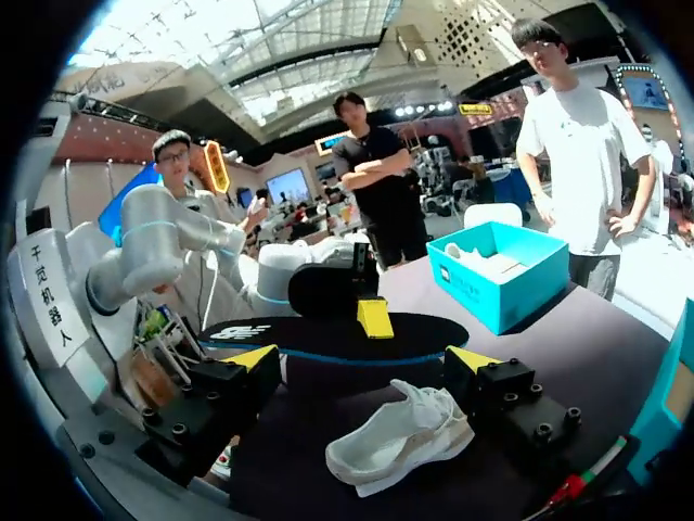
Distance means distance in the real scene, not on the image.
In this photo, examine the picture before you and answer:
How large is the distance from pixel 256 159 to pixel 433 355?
7678mm

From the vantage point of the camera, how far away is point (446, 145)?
4.336 metres

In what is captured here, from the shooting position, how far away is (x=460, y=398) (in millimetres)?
85

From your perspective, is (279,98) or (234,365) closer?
(234,365)

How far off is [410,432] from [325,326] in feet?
0.686

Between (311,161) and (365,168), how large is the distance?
5962mm

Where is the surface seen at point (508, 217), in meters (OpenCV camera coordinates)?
(0.937, -0.316, 1.227)

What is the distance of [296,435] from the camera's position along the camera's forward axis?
360 millimetres

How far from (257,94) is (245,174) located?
2.388 metres

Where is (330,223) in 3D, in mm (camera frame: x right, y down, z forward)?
(-408, -561, 2872)

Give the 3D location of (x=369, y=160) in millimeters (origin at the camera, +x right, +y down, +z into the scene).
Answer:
(44, -649, 1283)

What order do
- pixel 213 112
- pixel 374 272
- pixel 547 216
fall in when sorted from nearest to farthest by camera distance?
pixel 374 272 < pixel 547 216 < pixel 213 112

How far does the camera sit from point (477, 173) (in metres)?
3.462

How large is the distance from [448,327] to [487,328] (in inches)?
14.64

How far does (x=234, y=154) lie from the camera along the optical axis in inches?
213.31

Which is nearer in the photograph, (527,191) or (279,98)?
(527,191)

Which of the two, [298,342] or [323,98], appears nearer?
[298,342]

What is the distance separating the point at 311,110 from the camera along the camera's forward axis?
17.814 ft

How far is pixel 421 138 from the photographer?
16.341 feet

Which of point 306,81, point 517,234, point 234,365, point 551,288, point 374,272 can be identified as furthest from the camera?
point 306,81

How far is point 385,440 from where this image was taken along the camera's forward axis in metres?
0.263

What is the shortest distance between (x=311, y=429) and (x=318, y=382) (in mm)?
138

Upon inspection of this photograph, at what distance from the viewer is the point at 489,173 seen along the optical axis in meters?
2.805
